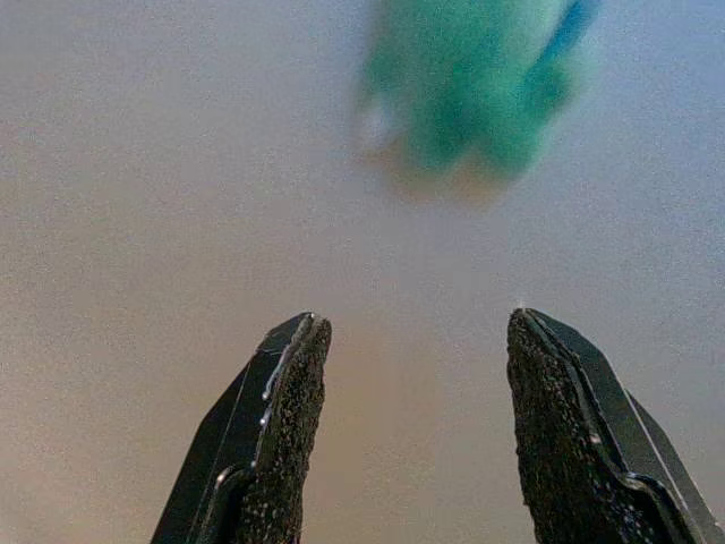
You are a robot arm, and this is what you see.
- Work out how far the point at (542, 380) is from the camera's viewpoint.
- roughly 0.087 meters
- Work out how far the point at (201, 520) is from the camera's viewpoint.
- roughly 0.063 meters
- Work out how far the point at (551, 408) is from the camera's viewpoint.
- roughly 0.081 meters
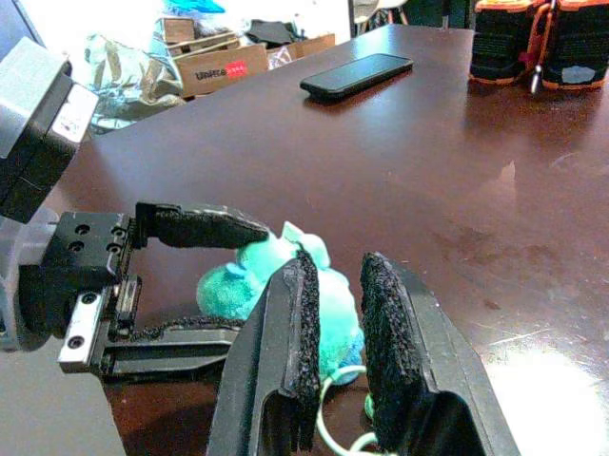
- Work out how far the point at (509, 242) is from the camera's viewpoint.
- roughly 0.243 meters
- Work out how far the point at (453, 230) is from the camera's viewpoint.
- roughly 0.260 meters
- Work out how far the point at (63, 85) is from the camera's viewpoint.
- roughly 0.137 meters
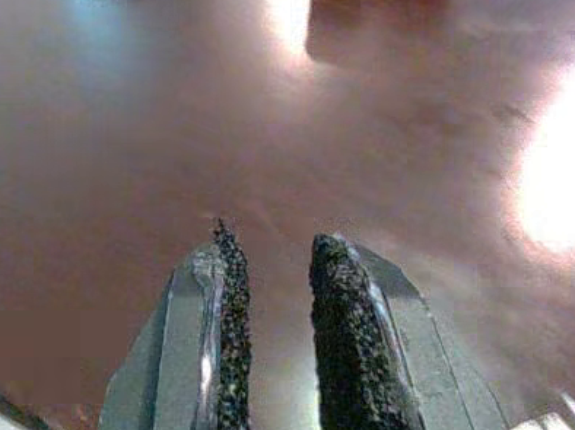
- Work out how far the point at (86, 107) is from the camera's viewpoint.
- roughly 0.317 meters
- Work out how far the point at (529, 226) is from the camera's viewpoint.
- roughly 0.245 meters
- Work out how far the point at (501, 150) is from the camera's viewpoint.
- roughly 0.286 meters
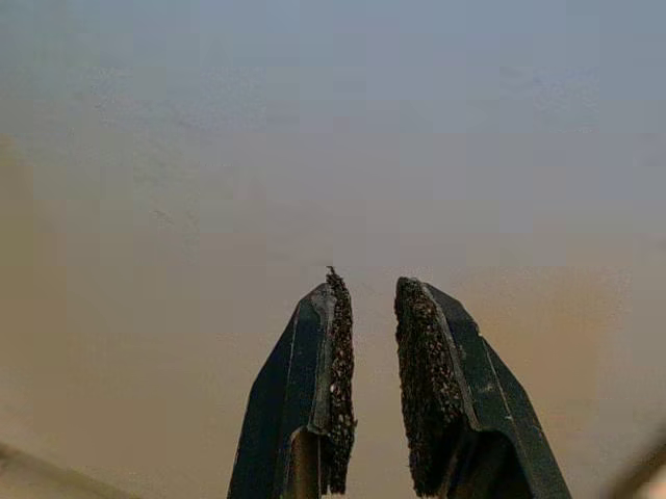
- Work out how far the point at (451, 413) is from the camera's viewpoint.
- roughly 0.071 meters
- Work out how far the point at (487, 369) is from the camera's viewpoint.
- roughly 0.075 meters
- Work out how far the point at (451, 432) is from the camera's viewpoint.
- roughly 0.072 meters
